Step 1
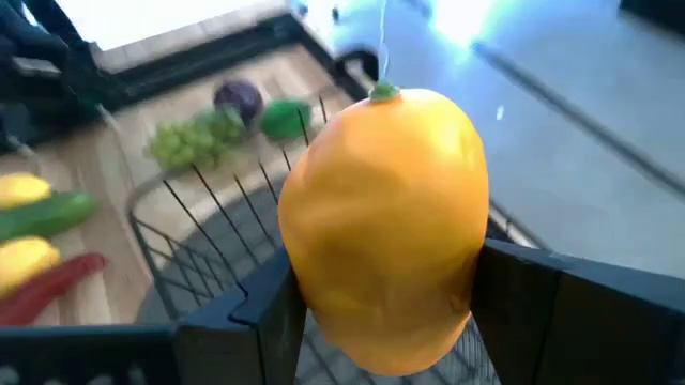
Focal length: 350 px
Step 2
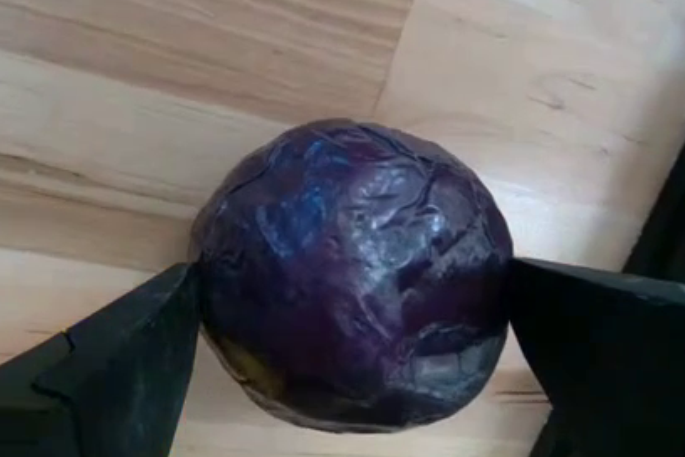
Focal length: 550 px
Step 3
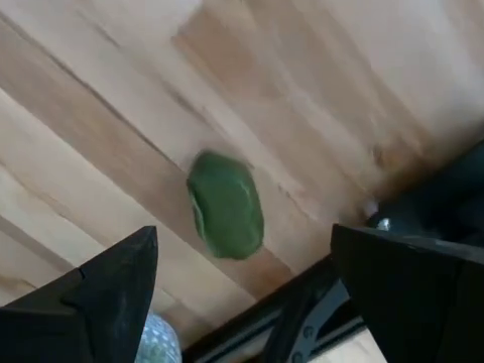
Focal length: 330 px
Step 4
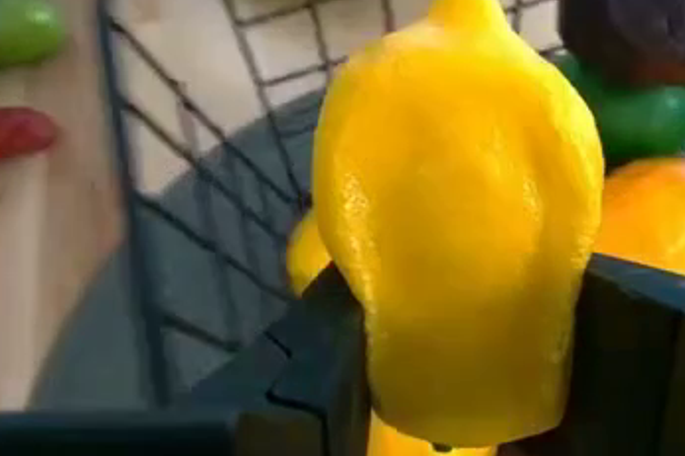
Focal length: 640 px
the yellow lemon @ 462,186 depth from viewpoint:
0.09 m
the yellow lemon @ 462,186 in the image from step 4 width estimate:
0.04 m
